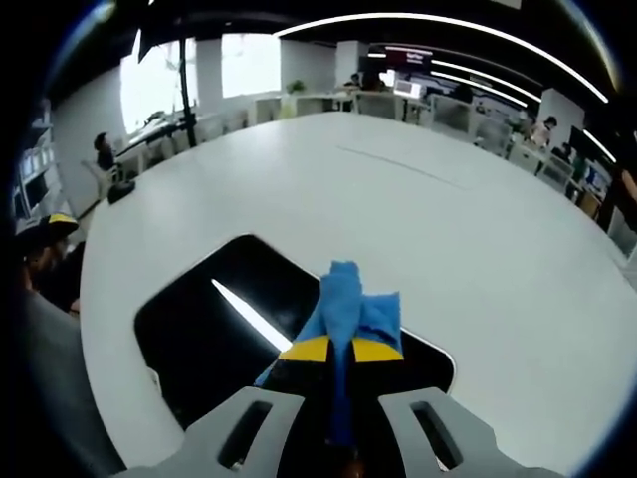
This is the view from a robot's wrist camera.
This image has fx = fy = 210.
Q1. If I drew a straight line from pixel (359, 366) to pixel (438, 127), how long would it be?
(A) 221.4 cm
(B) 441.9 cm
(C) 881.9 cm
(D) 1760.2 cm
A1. (A)

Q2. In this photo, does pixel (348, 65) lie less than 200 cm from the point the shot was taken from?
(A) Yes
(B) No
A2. (B)

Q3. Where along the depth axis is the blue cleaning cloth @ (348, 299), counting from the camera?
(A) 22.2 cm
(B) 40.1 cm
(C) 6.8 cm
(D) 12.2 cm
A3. (D)

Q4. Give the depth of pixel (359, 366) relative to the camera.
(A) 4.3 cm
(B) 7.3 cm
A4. (B)

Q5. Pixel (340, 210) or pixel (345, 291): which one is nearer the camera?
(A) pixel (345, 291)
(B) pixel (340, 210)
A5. (A)

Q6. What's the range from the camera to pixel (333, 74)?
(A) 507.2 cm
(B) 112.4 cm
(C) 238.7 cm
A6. (A)

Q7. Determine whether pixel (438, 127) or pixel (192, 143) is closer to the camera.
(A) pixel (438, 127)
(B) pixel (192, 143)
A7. (B)

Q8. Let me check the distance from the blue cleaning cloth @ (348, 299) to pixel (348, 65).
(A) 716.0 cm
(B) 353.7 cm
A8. (A)

